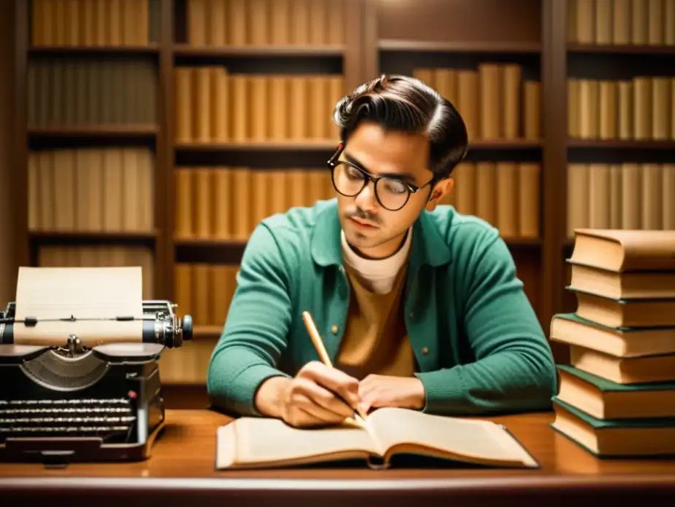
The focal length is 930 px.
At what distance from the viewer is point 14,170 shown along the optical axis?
3.55 m

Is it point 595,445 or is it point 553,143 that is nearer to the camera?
point 595,445

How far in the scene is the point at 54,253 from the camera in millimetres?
3670

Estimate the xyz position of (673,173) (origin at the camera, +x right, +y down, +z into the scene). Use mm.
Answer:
(1298, -308, 3559)

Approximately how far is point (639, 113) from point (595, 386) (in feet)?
8.16

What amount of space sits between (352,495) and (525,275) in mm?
2650

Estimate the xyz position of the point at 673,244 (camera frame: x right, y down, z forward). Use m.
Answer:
(0.49, -0.01, 1.34)

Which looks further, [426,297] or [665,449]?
[426,297]

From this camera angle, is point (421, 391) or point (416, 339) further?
point (416, 339)

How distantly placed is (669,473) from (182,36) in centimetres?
300

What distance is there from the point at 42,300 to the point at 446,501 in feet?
2.18

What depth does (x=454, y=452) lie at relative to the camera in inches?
48.1

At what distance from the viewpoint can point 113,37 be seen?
3530mm

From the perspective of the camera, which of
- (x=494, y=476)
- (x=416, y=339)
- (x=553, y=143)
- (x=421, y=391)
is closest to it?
(x=494, y=476)

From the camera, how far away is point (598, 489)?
1163 millimetres

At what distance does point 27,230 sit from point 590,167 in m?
2.18

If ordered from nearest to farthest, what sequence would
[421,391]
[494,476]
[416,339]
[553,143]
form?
[494,476], [421,391], [416,339], [553,143]

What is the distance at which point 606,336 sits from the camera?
4.42 feet

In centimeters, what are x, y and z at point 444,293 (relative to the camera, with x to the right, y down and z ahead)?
(22, 8, 194)

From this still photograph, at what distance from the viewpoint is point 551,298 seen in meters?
3.59

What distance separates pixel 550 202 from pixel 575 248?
2117mm

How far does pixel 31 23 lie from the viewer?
11.7 ft

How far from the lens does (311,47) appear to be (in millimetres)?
3518
